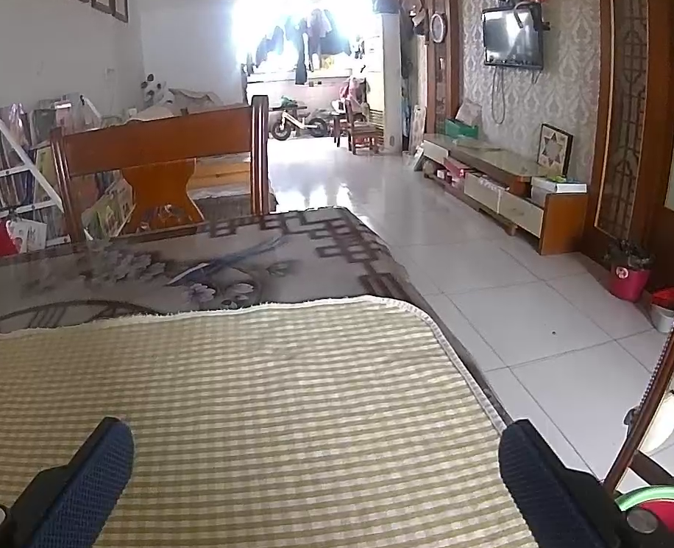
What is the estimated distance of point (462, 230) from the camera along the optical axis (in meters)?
2.848

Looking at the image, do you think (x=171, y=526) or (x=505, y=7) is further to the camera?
(x=505, y=7)

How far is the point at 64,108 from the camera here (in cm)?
140.7

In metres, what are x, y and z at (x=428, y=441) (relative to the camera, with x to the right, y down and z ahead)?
(0.068, 0.122, 0.313)

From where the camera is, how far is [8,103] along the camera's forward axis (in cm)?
109.1

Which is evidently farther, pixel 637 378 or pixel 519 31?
pixel 519 31

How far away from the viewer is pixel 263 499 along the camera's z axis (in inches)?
10.57

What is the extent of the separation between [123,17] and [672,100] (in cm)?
338.1

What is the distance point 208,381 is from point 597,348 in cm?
174.7

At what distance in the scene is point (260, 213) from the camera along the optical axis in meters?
0.812

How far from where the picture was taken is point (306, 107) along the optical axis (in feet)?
17.112

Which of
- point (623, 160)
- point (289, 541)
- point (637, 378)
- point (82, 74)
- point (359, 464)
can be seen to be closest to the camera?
point (289, 541)

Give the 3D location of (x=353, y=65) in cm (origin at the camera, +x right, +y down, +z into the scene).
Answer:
(22.2, -254.9, 514.9)

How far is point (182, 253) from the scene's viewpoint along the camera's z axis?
648 mm

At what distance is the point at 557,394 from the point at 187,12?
363.2 cm

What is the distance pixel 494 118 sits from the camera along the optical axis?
340.0 cm

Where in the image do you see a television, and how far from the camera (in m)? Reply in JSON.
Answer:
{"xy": [512, 36], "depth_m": 2.837}

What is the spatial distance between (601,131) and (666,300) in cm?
104.4
